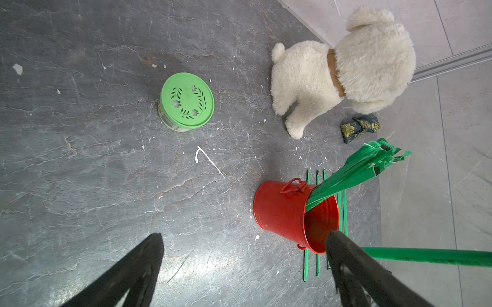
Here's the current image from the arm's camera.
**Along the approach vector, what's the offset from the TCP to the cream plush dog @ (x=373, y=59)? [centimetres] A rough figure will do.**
Approximately 22 cm.

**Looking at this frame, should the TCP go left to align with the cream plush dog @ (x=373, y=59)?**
Nope

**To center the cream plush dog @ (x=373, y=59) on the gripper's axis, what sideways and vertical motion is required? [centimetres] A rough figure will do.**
19 cm to the right, then 8 cm up.

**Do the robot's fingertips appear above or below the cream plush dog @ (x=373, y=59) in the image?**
Below.

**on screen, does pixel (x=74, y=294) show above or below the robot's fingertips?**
Below.

